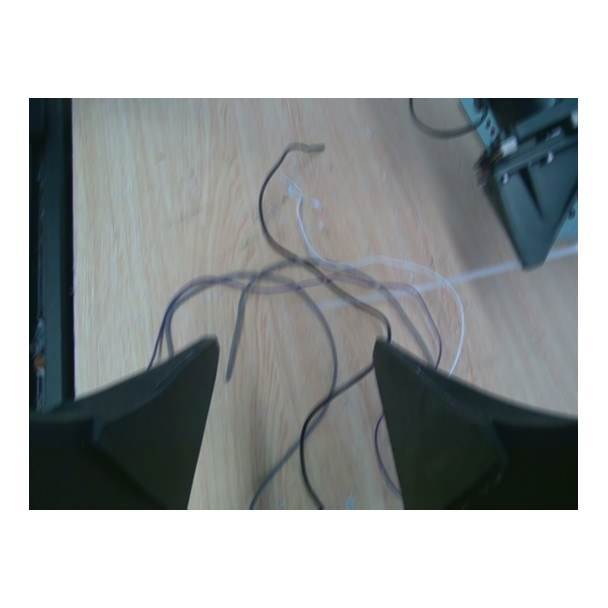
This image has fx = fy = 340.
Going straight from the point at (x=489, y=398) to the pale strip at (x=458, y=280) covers 326mm.
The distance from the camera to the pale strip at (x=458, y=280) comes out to 381mm.
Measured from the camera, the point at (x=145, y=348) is 231mm away.
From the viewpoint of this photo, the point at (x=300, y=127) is 374mm away.
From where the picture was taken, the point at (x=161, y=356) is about 234mm away.
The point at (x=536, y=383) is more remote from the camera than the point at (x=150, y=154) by 79mm.
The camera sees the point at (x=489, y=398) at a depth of 86mm.
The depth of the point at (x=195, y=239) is 277mm.
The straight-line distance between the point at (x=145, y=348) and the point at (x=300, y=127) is 290mm.
